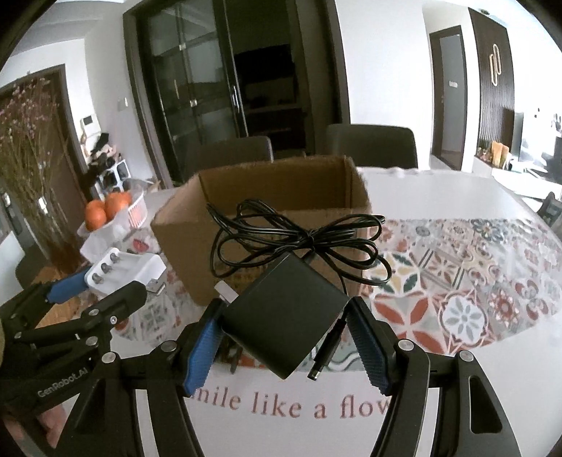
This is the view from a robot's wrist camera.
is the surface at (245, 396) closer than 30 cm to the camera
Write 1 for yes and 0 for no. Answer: 1
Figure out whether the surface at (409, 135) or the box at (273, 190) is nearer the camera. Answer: The box at (273, 190)
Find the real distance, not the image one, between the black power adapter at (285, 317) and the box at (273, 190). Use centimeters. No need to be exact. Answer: 26 cm
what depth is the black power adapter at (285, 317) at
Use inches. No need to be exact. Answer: 3 in
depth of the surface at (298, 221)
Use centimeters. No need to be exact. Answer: 19 cm
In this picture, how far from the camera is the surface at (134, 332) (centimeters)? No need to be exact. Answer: 27 cm
